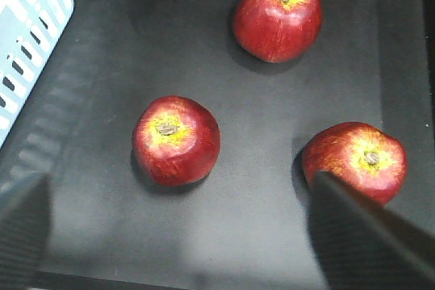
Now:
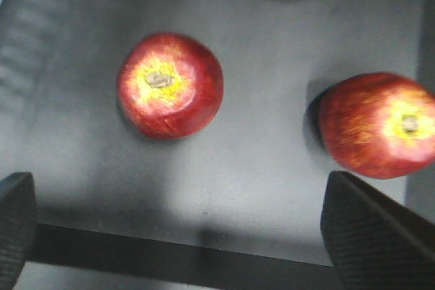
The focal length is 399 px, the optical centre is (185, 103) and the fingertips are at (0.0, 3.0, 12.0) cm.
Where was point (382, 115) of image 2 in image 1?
[348, 151]
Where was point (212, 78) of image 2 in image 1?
[210, 129]
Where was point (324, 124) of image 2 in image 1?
[306, 168]
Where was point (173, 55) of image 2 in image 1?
[178, 109]
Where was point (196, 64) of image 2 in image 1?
[196, 116]
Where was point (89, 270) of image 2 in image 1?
out of view
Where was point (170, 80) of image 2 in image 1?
[176, 129]
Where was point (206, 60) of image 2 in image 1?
[204, 115]
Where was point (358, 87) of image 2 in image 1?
[328, 133]
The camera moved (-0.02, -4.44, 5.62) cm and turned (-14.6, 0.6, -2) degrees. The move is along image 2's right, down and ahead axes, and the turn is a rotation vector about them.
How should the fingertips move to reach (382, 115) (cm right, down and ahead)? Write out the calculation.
Same point in image 1: (348, 151)
Lens distortion: small
Corrected for the turn = (348, 151) rotated by (14.6, -0.6, 2) degrees = (343, 54)
Parallax in y = 54 - 115 = -61 px
Pixels from centre = 54 - 103 = -49 px
Depth = (focal length * move down - pixels from centre * move ahead) / parallax = (399 * (-4.44) - (-49) * 5.62) / (-61) = (-1771.56 - (-275.38)) / (-61) = -1496.18 / (-61) = 24.5 cm
Right of the camera: about 12.0 cm
Down from the camera: about 0.8 cm
Offset = (right, down, depth) - fingertips = (12.0, 0.8, 24.5) - (0.0, 3.0, 12.0) = (12.0, -2.2, 12.5) cm
Between the fingers? no
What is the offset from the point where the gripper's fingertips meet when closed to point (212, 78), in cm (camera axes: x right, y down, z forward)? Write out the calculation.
Same point in image 1: (210, 129)
Lens distortion: small
Corrected for the turn = (210, 129) rotated by (14.6, -0.6, 2) degrees = (207, 27)
Parallax in y = 27 - 78 = -51 px
Pixels from centre = 27 - 103 = -76 px
Depth = (focal length * move down - pixels from centre * move ahead) / parallax = (399 * (-4.44) - (-76) * 5.62) / (-51) = (-1771.56 - (-427.12)) / (-51) = -1344.44 / (-51) = 26.4 cm
Right of the camera = (x - centre x) * depth / focal length = (212 - 185) * 26.4 / 399 = 1.8 cm
Down from the camera = (y - centre y) * depth / focal length = (78 - 103) * 26.4 / 399 = -1.7 cm
Offset = (right, down, depth) - fingertips = (1.8, -1.7, 26.4) - (0.0, 3.0, 12.0) = (1.8, -4.7, 14.4) cm
Between the fingers? no
